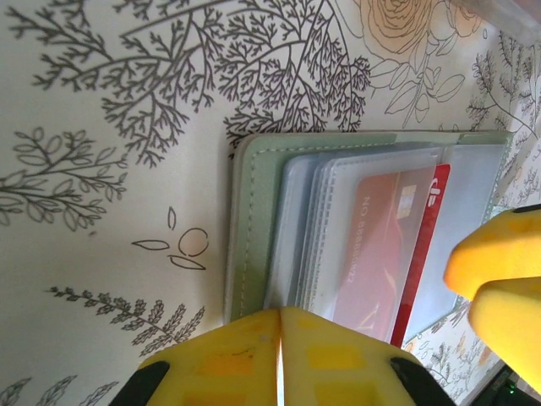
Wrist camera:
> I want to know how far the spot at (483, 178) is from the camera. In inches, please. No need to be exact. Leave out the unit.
6
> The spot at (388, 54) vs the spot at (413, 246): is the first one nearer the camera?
yes
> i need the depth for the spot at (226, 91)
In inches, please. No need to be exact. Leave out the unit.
3
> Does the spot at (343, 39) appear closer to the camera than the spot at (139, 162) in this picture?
no
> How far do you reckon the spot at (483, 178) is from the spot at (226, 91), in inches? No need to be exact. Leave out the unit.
5
